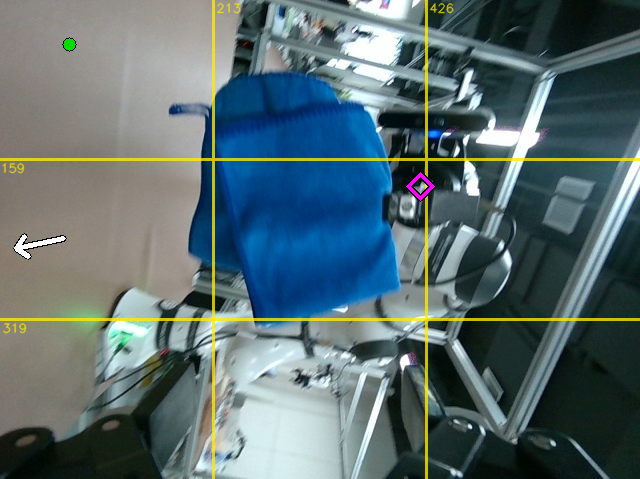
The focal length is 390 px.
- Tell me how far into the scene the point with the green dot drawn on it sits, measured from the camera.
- It's about 57.9 centimeters away.
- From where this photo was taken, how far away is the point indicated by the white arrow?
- About 56.5 centimeters from the camera.
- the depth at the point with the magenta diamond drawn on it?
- Roughly 38.7 centimeters from the viewpoint.
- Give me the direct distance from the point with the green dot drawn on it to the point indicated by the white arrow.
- Somewhere around 31.5 centimeters.
